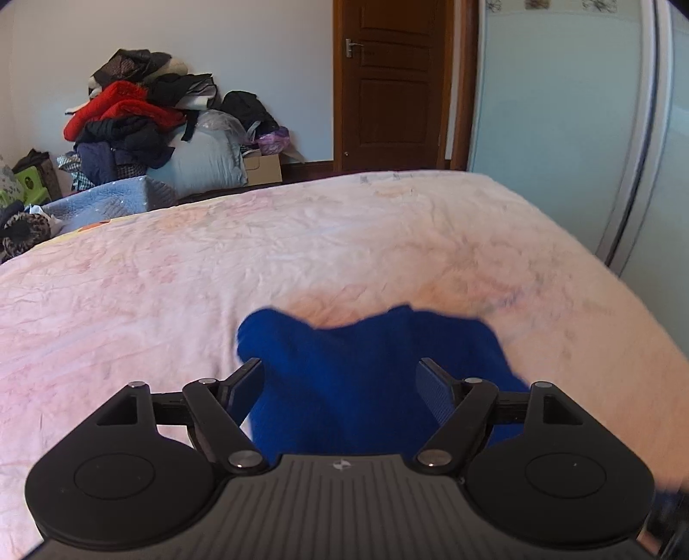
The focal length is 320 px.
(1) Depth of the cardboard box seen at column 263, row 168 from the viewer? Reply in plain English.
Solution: Roughly 178.5 centimeters.
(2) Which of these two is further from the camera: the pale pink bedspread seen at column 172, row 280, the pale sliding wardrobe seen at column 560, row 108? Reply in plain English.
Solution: That would be the pale sliding wardrobe.
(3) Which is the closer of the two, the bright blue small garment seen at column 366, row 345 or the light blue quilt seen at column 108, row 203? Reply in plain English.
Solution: The nearer one is the bright blue small garment.
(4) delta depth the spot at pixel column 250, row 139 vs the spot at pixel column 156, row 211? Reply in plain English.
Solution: The spot at pixel column 250, row 139 is 118.1 centimeters farther back.
